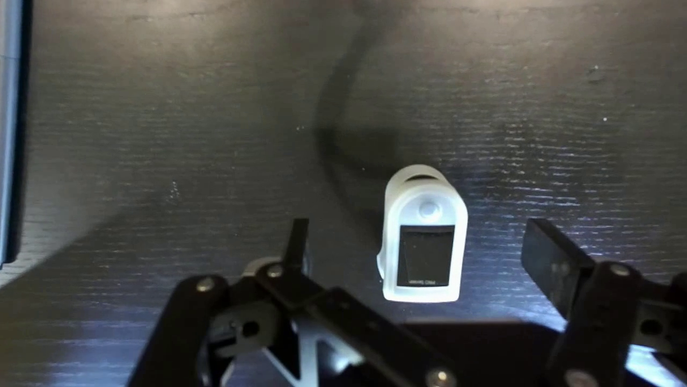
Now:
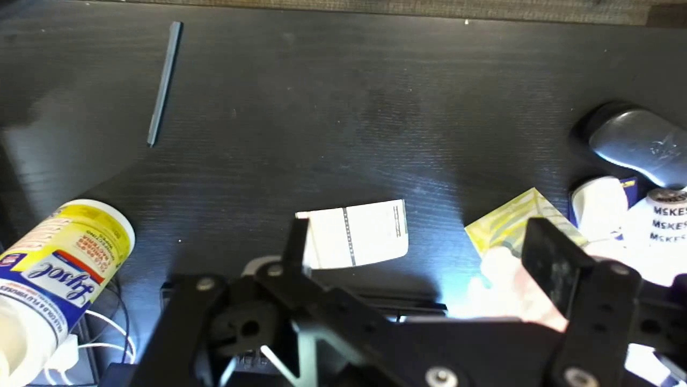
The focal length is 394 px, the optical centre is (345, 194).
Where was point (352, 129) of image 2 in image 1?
hidden
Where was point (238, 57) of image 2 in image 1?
[170, 57]
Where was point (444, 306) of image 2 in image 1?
out of view
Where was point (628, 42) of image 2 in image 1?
out of view
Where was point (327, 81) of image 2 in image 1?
[387, 108]
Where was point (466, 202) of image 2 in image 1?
out of view
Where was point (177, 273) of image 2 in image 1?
out of view
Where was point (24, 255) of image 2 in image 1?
out of view
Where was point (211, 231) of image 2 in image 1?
out of view
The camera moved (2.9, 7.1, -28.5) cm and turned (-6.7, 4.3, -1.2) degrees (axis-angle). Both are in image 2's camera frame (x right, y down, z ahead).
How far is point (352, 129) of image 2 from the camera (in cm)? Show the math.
Same point in image 1: hidden, so can't triangulate
Estimated depth ≈ 49.8 cm
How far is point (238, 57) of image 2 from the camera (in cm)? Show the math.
Same point in image 1: (170, 57)
Lens distortion: small
With the camera's turn undone = (170, 57) rotated by (6.7, -4.3, 1.2) degrees = (127, -8)
Parallax in x = 127 − 238 = -111 px
Pixels from centre = 127 − 345 = -218 px
Depth = (focal length × move right − pixels from centre × move ahead) / parallax = (394 × 2.9 − (-218) × (-28.5)) / (-111) = (1142.6 − 6213) / (-111) = -5070.4 / (-111) = 45.7 cm
